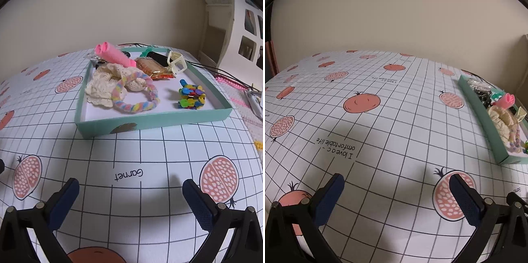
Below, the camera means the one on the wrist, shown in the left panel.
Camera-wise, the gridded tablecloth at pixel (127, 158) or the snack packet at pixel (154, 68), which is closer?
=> The gridded tablecloth is the nearer one.
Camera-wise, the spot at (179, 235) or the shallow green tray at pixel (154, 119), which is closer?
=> The spot at (179, 235) is the nearer one.
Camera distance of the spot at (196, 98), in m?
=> Close to 0.163 m.
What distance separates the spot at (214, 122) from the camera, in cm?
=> It's roughly 17.1 cm from the lens.
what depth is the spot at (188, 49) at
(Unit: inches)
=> About 18.6 in from the camera.
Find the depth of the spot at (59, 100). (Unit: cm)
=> Depth: 21.1 cm.
